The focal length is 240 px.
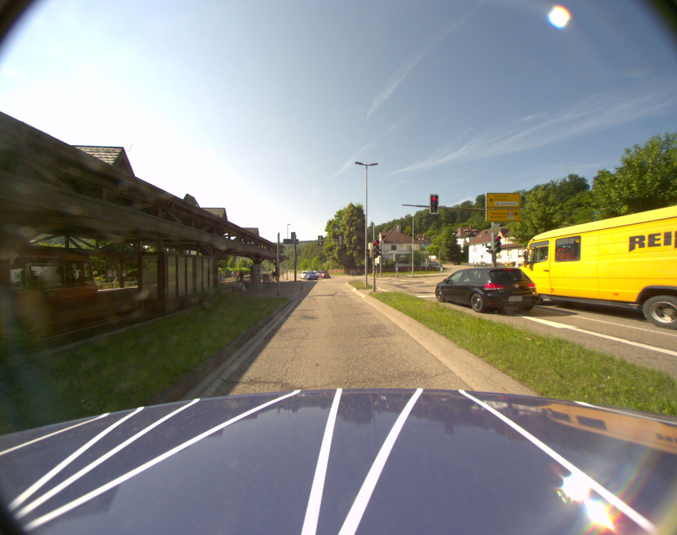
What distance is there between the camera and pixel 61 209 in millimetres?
4443

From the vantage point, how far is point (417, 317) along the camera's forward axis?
22.4ft

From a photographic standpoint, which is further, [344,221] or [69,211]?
[344,221]

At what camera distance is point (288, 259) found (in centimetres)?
3447

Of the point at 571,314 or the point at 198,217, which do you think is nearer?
the point at 571,314

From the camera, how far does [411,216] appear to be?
35829mm

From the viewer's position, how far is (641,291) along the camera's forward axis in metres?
5.69

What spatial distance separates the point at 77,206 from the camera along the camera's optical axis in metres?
4.72

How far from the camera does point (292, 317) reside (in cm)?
839

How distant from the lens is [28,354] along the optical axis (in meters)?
3.12

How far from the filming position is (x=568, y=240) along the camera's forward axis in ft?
24.5

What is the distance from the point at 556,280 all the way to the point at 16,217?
13.8 meters

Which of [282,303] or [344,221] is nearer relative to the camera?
[282,303]

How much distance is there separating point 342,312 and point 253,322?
341 centimetres

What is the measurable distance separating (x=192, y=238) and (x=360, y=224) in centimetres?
4917

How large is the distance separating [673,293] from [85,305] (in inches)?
895

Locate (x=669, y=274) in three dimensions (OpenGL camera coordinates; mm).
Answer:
(7223, -87, -5217)

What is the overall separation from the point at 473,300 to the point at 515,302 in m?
1.18

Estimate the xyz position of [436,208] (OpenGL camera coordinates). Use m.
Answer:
(6.46, 4.13, -15.86)

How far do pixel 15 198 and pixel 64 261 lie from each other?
45.6ft

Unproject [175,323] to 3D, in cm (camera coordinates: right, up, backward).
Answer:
(-499, -161, -720)

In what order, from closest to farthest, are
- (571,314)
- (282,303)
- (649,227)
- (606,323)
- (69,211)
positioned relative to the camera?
(69,211), (649,227), (606,323), (571,314), (282,303)

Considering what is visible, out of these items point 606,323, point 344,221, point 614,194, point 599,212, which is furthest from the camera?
point 344,221
